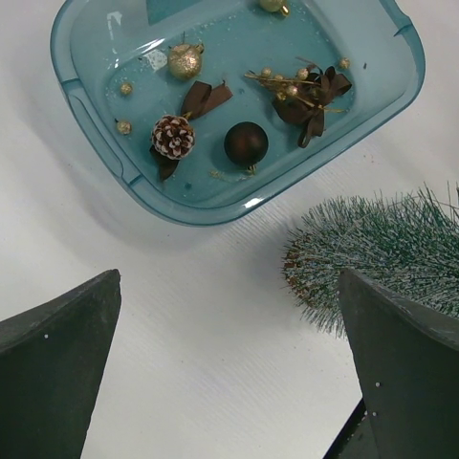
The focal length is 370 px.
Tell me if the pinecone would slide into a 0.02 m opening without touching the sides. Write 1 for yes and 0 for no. 0
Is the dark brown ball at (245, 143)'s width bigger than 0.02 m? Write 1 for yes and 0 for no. 1
